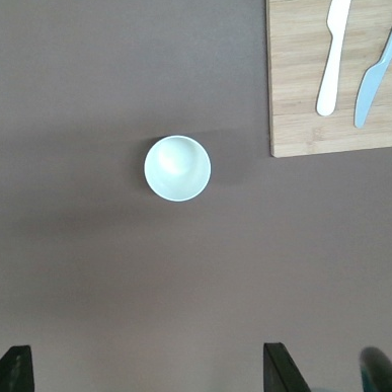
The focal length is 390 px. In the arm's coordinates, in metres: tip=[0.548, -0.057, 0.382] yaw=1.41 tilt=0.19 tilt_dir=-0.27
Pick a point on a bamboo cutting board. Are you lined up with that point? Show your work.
Bamboo cutting board: at (292, 114)
Where the gripper would land: (167, 170)
Offset right in the picture ~ 0.161 m
Offset up in the picture ~ 0.069 m
Picture right, in the arm's axes = (cos(yaw), sin(yaw)) = (cos(1.41), sin(1.41)) = (0.160, 0.987)
Picture up, in the arm's axes = (-sin(yaw), cos(yaw)) = (-0.987, 0.160)
Move = offset right * picture right + offset up * picture up = 0.161 * (0.160, 0.987) + 0.069 * (-0.987, 0.160) = (-0.042, 0.170) m
Target = tip + move = (0.548, -0.057) + (-0.042, 0.170) = (0.506, 0.113) m
Distance to move = sqrt((-0.042)**2 + 0.170**2) = 0.175 m
Lined up (within 0.02 m)? 0.175 >= 0.02, so no
